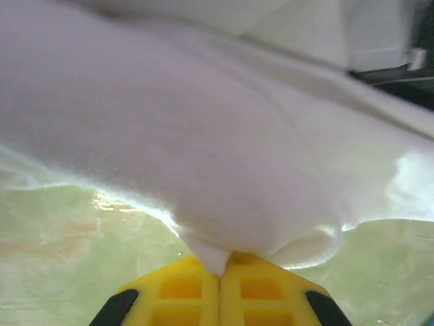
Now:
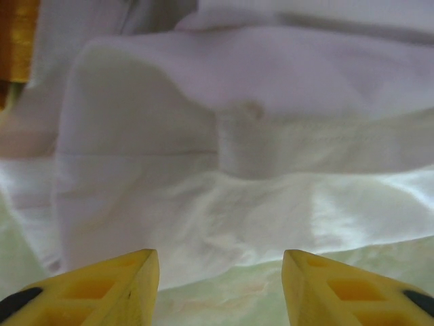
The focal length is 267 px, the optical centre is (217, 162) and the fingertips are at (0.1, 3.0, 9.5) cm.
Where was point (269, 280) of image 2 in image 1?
[101, 218]
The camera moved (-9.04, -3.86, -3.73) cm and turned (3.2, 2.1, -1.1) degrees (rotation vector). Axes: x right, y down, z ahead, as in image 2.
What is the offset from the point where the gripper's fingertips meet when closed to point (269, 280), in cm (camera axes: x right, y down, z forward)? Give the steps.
Same point in image 1: (101, 218)
Lens distortion: small
Corrected for the turn = (101, 218) rotated by (-3.2, -2.1, 1.1) degrees = (86, 232)
Parallax in x = 86 - 269 = -183 px
Pixels from centre = 86 - 217 = -131 px
Depth = (focal length * move right - pixels from centre * move ahead) / parallax = (267 * (-9.04) - (-131) * (-3.73)) / (-183) = (-2413.68 - 488.63) / (-183) = -2902.31 / (-183) = 15.9 cm
Right of the camera = (x - centre x) * depth / focal length = (269 - 217) * 15.9 / 267 = 3.1 cm
Down from the camera = (y - centre y) * depth / focal length = (280 - 162) * 15.9 / 267 = 7.0 cm
From the fingertips = (right, down, depth) - fingertips = (3.1, 7.0, 15.9) - (0.1, 3.0, 9.5) = (3.0, 4.0, 6.4) cm
Would the fingertips close on that exact spot? no
